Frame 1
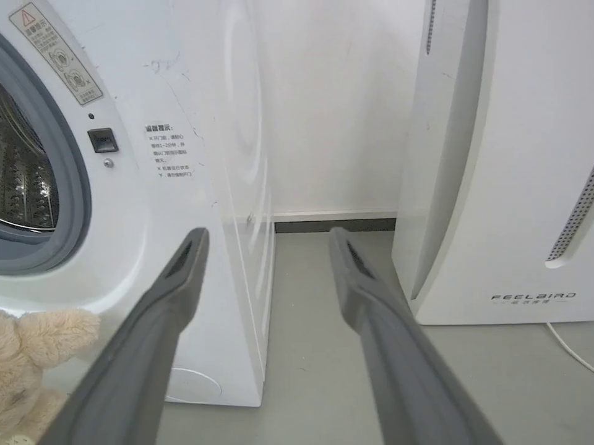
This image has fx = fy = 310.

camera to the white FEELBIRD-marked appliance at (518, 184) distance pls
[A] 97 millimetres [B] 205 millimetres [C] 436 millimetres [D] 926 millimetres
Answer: C
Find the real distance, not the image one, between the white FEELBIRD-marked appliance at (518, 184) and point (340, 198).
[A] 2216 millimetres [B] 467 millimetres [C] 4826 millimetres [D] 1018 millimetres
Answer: B
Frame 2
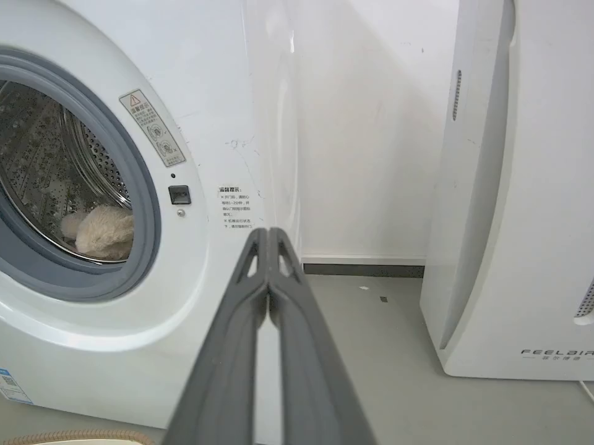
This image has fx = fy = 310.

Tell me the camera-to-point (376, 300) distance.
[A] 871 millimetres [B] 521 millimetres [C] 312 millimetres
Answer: A
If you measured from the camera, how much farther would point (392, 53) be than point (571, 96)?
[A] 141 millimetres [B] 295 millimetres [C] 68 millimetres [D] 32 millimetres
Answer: B
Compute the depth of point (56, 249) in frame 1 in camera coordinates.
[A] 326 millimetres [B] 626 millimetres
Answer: A
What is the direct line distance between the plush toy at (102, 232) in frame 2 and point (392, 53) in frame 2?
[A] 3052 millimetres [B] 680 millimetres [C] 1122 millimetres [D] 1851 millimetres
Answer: B
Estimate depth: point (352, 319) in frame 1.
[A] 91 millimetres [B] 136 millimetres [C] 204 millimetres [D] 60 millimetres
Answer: A
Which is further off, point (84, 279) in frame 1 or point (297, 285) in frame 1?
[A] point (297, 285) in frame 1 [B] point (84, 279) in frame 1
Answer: A
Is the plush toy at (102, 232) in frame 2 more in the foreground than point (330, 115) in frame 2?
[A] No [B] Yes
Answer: B
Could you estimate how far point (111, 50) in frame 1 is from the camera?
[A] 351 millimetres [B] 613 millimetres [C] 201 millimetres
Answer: C
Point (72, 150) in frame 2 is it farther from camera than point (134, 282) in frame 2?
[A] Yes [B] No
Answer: A
